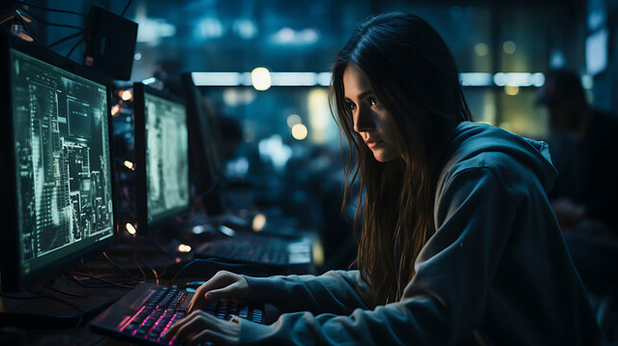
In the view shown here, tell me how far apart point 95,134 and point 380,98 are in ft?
1.94

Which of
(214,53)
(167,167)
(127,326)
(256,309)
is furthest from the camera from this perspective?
(214,53)

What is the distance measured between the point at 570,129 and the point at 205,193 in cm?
210

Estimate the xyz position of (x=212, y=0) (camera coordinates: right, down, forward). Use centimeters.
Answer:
(-117, -209, 509)

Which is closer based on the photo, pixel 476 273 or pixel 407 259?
pixel 476 273

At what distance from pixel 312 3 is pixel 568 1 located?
3053 millimetres

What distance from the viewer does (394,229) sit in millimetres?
1058

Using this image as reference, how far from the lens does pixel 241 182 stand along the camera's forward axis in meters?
2.68

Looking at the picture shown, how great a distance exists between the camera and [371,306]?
3.10 ft

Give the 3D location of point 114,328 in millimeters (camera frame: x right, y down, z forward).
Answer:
(-277, 222, 600)

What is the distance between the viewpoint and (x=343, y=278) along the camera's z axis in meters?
0.96

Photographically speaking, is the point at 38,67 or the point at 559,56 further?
the point at 559,56

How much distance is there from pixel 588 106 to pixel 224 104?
385cm

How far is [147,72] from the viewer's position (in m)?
1.60

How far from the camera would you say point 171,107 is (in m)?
1.35

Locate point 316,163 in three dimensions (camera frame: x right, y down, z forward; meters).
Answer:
(0.09, -0.11, 5.11)

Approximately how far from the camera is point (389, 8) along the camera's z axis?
4922 mm

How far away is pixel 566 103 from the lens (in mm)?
2355

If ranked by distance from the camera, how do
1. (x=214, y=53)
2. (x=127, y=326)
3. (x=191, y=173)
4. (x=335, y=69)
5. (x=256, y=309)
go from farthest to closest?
(x=214, y=53) → (x=191, y=173) → (x=335, y=69) → (x=256, y=309) → (x=127, y=326)

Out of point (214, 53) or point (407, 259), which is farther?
point (214, 53)

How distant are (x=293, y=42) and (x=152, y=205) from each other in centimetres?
431

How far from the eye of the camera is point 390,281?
0.97 metres

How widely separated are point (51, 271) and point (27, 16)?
0.72 metres
